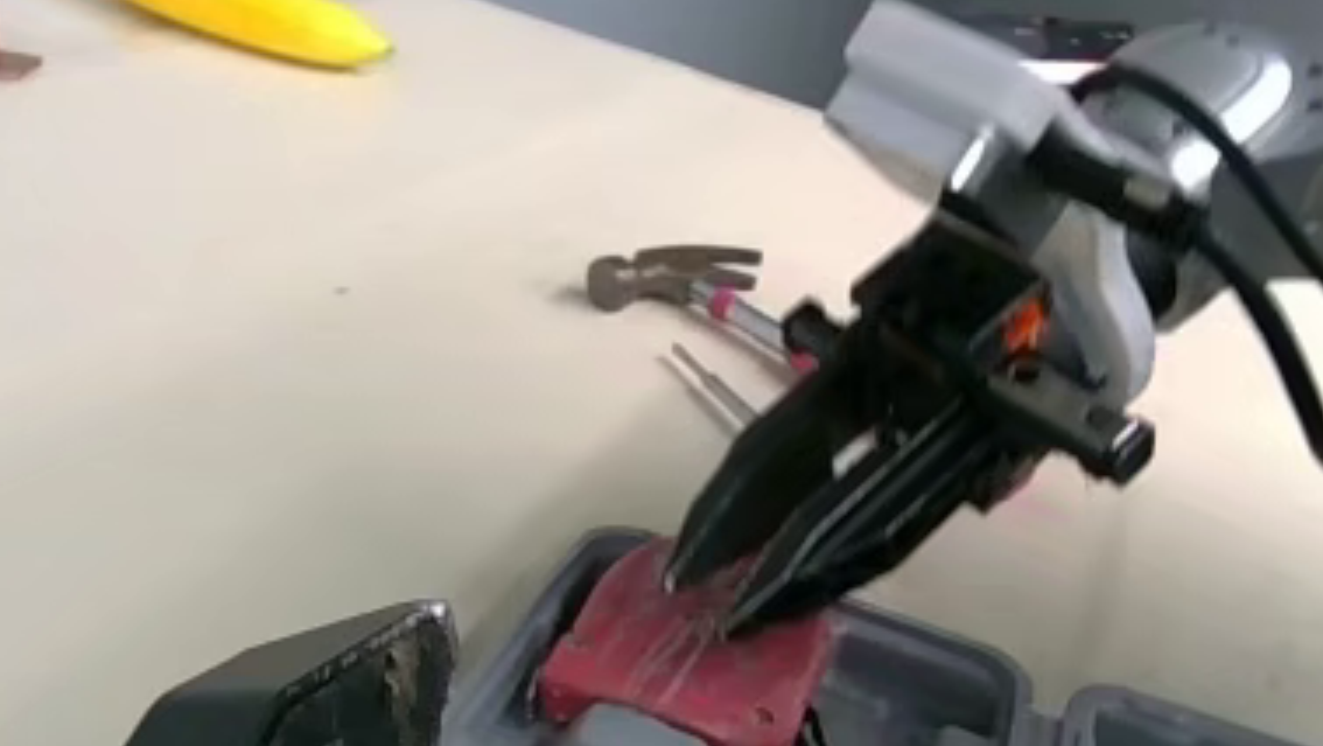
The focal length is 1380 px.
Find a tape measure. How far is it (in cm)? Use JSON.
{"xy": [670, 663], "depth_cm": 30.4}
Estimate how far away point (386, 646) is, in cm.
9.0
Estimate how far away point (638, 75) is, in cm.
77.1
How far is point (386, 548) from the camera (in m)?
0.348
